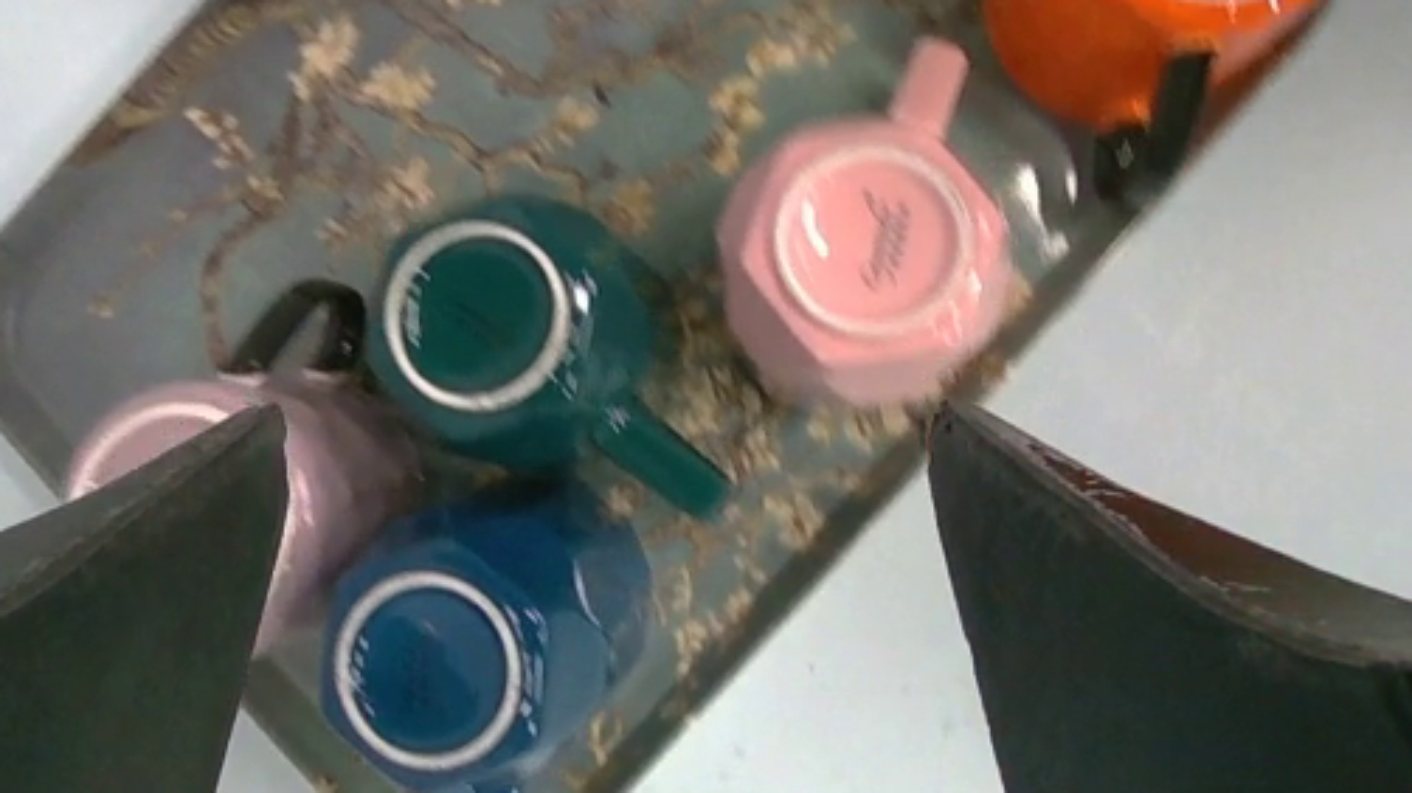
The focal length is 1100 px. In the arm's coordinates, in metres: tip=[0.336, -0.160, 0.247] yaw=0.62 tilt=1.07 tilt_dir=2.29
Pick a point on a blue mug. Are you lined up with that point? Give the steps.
Blue mug: at (482, 634)
Spot straight below the gripper: (735, 466)
Offset right in the picture ~ -0.054 m
Offset up in the picture ~ -0.043 m
Picture right, in the arm's axes = (cos(yaw), sin(yaw)) = (cos(0.62), sin(0.62)) = (0.814, 0.581)
Picture up, in the arm's axes = (-sin(yaw), cos(yaw)) = (-0.581, 0.814)
Move = offset right * picture right + offset up * picture up = -0.054 * (0.814, 0.581) + (-0.043) * (-0.581, 0.814) = (-0.019, -0.066) m
Goal = tip + move = (0.336, -0.160) + (-0.019, -0.066) = (0.317, -0.226) m
Length of the move = sqrt((-0.019)**2 + (-0.066)**2) = 0.069 m
Lined up (within 0.02 m)? 0.069 >= 0.02, so no
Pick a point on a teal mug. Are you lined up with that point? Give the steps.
Teal mug: at (518, 330)
Spot straight below the gripper: (735, 466)
Offset right in the picture ~ -0.045 m
Offset up in the picture ~ 0.031 m
Picture right, in the arm's axes = (cos(yaw), sin(yaw)) = (cos(0.62), sin(0.62)) = (0.814, 0.581)
Picture up, in the arm's axes = (-sin(yaw), cos(yaw)) = (-0.581, 0.814)
Move = offset right * picture right + offset up * picture up = -0.045 * (0.814, 0.581) + 0.031 * (-0.581, 0.814) = (-0.055, -0.001) m
Goal = tip + move = (0.336, -0.160) + (-0.055, -0.001) = (0.281, -0.161) m
Length of the move = sqrt((-0.055)**2 + (-0.001)**2) = 0.055 m
Lined up (within 0.02 m)? 0.055 >= 0.02, so no
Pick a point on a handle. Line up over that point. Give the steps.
Handle: at (631, 437)
Spot straight below the gripper: (735, 466)
Offset right in the picture ~ -0.023 m
Offset up in the picture ~ 0.006 m
Picture right, in the arm's axes = (cos(yaw), sin(yaw)) = (cos(0.62), sin(0.62)) = (0.814, 0.581)
Picture up, in the arm's axes = (-sin(yaw), cos(yaw)) = (-0.581, 0.814)
Move = offset right * picture right + offset up * picture up = -0.023 * (0.814, 0.581) + 0.006 * (-0.581, 0.814) = (-0.022, -0.008) m
Goal = tip + move = (0.336, -0.160) + (-0.022, -0.008) = (0.314, -0.168) m
Length of the move = sqrt((-0.022)**2 + (-0.008)**2) = 0.023 m
Already lined up (within 0.02 m)? 0.023 >= 0.02, so no
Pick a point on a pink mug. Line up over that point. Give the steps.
Pink mug: at (864, 246)
Spot straight below the gripper: (735, 466)
Offset right in the picture ~ 0.041 m
Offset up in the picture ~ 0.049 m
Picture right, in the arm's axes = (cos(yaw), sin(yaw)) = (cos(0.62), sin(0.62)) = (0.814, 0.581)
Picture up, in the arm's axes = (-sin(yaw), cos(yaw)) = (-0.581, 0.814)
Move = offset right * picture right + offset up * picture up = 0.041 * (0.814, 0.581) + 0.049 * (-0.581, 0.814) = (0.005, 0.064) m
Goal = tip + move = (0.336, -0.160) + (0.005, 0.064) = (0.341, -0.096) m
Length of the move = sqrt(0.005**2 + 0.064**2) = 0.064 m
Already lined up (within 0.02 m)? 0.064 >= 0.02, so no
